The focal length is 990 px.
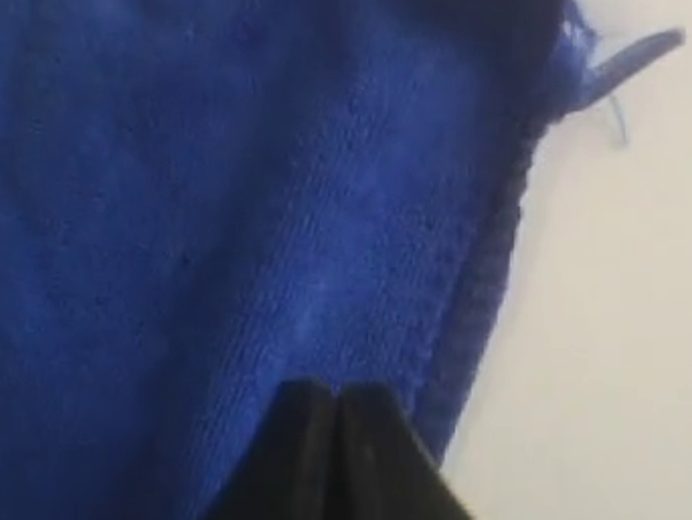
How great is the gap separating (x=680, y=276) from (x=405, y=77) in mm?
59

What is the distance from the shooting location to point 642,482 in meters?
0.173

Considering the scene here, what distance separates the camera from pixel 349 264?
6.71 inches

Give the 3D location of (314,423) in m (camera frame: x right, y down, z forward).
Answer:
(-0.003, 0.017, 0.104)

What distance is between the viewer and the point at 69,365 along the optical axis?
17.0cm

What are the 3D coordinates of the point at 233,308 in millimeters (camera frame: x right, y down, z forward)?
(-19, 8, 168)

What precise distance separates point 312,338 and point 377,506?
3.16 inches

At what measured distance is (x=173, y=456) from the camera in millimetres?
167

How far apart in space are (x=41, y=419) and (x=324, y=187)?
0.202 feet

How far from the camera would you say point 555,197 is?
0.176 meters

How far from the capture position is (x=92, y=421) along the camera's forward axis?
6.67 inches

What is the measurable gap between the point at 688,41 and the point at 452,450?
83mm

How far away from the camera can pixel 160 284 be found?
6.76 inches

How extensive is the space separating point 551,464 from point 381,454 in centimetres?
8.3

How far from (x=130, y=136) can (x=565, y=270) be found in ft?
0.262

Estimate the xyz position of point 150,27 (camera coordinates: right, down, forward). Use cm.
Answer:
(-3.5, -4.1, 17.5)

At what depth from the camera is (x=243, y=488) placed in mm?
91

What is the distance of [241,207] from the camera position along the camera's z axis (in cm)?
17.1
